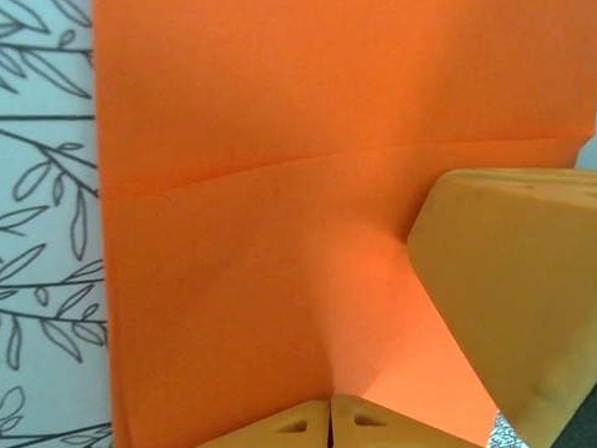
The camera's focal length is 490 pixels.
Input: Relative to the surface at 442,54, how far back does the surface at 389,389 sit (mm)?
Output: 22 millimeters
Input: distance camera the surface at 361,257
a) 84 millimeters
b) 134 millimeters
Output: a
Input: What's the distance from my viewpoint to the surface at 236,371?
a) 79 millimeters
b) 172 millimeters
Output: a
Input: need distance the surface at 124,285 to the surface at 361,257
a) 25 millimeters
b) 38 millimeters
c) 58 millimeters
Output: b
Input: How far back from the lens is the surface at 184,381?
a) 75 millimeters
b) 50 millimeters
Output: a
